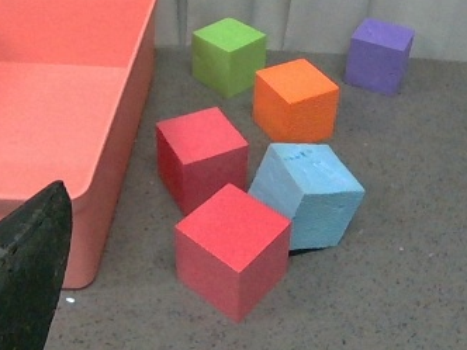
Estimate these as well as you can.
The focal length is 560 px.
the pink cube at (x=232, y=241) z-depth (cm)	37.9
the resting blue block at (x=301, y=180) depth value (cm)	41.7
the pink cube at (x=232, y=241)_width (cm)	8.2
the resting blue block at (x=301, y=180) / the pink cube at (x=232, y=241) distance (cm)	7.2
